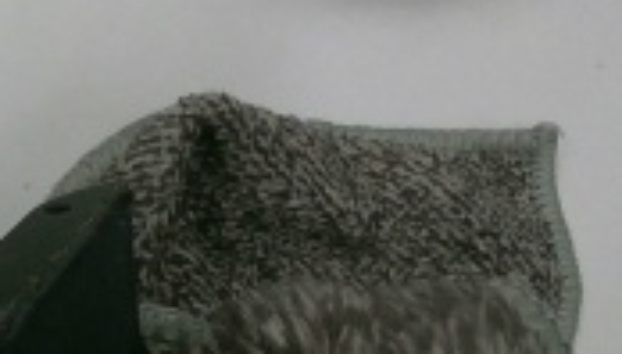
Input: am i right that point (37, 105) is further from camera than point (216, 98)
Output: yes
Input: Let me know the depth of point (405, 8). Answer in mm.
Output: 192 mm
Input: Can you tell how far point (87, 345) is from the camera? Answer in mm.
Output: 85 mm
